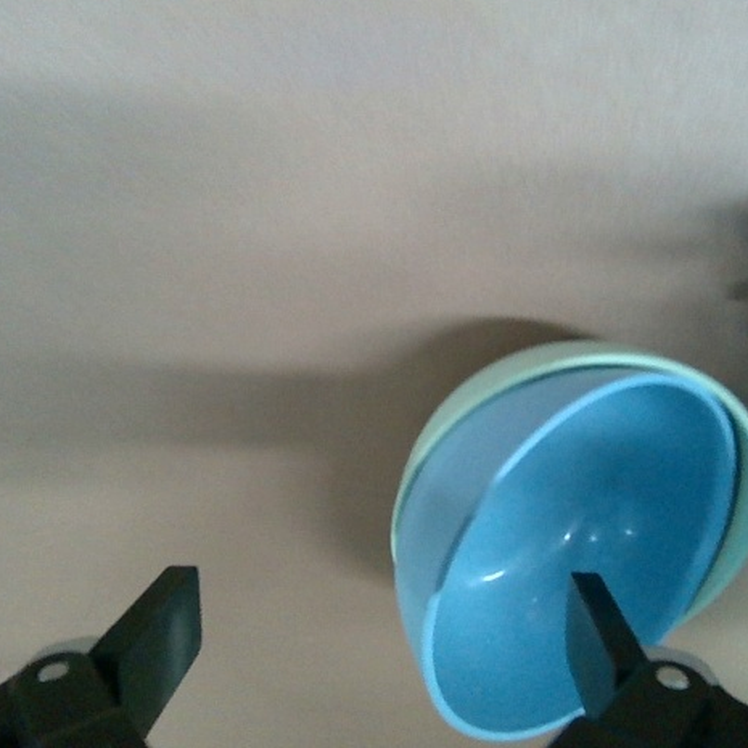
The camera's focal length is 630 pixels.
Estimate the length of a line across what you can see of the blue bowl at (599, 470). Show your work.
Physical size: about 12.5 cm
Edge pixels: (417, 658), (710, 395)
Size in pixels = sqrt((710 - 417)^2 + (658 - 395)^2) = 394 px
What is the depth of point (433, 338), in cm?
24.2
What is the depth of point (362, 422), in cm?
25.5
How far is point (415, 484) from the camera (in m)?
0.206
